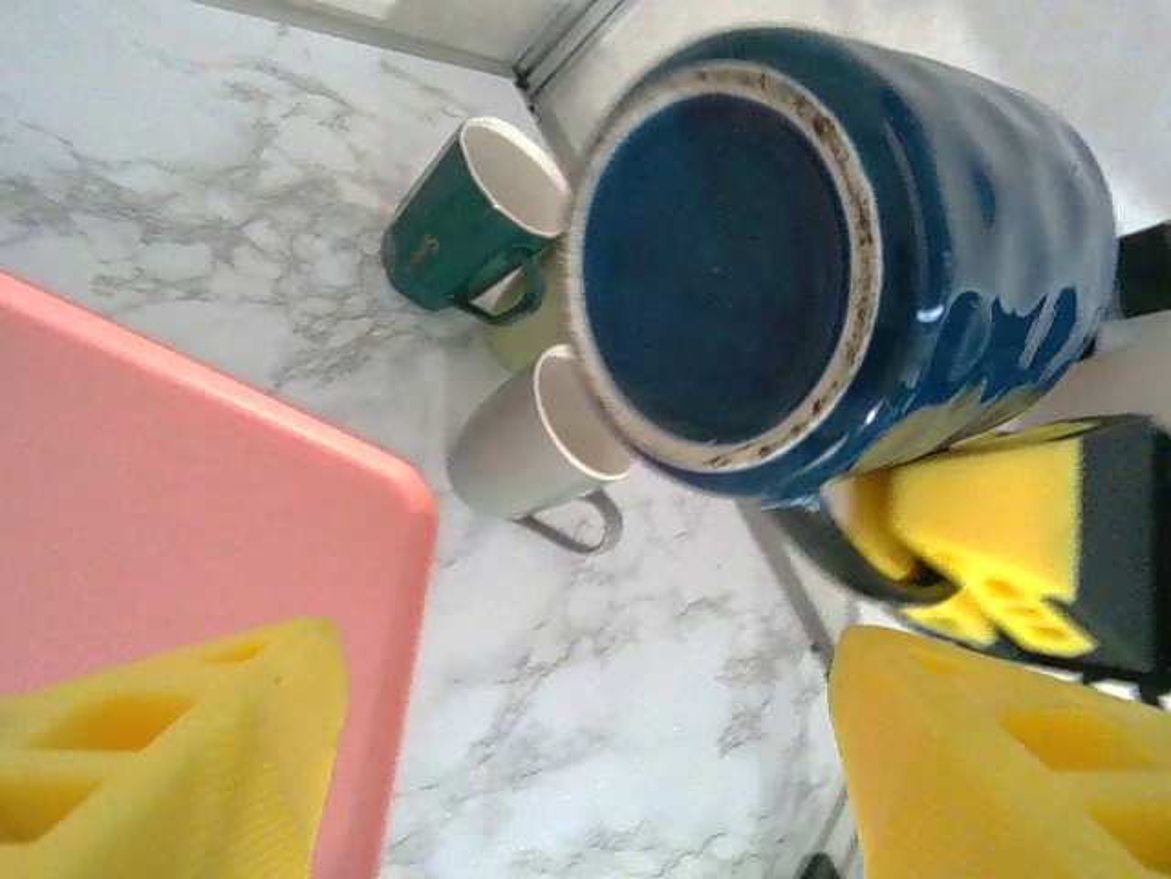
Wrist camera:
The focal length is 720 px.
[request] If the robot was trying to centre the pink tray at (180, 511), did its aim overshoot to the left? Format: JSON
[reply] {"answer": "no"}
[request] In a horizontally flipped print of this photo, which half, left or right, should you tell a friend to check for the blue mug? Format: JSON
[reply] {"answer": "left"}
